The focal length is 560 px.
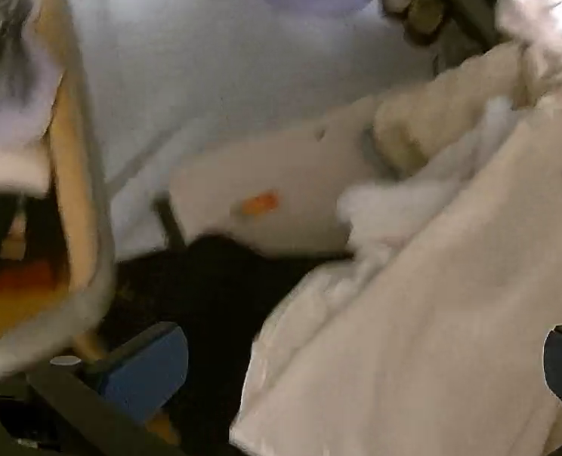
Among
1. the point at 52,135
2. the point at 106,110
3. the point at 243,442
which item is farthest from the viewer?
the point at 106,110

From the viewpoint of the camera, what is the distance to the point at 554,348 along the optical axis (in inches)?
4.76

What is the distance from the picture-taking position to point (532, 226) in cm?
32.4

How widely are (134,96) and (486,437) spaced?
1194mm

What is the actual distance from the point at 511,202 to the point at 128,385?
295mm

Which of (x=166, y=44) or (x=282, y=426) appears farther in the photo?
(x=166, y=44)

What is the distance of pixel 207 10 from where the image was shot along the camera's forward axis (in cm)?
143.6

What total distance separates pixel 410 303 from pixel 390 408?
62 millimetres

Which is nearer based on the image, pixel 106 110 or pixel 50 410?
pixel 50 410

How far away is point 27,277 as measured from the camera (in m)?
0.489

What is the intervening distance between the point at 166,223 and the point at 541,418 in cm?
35.5

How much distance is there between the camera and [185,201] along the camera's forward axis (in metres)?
0.522

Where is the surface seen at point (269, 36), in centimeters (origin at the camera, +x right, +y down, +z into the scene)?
(-3.7, -48.5, 140.5)

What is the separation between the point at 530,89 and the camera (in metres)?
0.470

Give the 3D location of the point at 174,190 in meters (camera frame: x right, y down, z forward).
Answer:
(-0.100, -0.034, 0.529)

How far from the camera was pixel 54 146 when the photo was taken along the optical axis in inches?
17.47

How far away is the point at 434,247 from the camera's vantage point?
335 millimetres

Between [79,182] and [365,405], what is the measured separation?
0.299 meters

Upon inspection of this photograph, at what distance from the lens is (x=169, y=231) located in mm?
507

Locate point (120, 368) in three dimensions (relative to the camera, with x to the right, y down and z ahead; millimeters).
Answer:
(-32, 27, 107)

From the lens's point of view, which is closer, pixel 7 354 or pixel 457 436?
pixel 457 436

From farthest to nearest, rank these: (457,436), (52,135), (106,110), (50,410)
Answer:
(106,110) → (52,135) → (457,436) → (50,410)

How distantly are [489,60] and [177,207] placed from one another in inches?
12.81
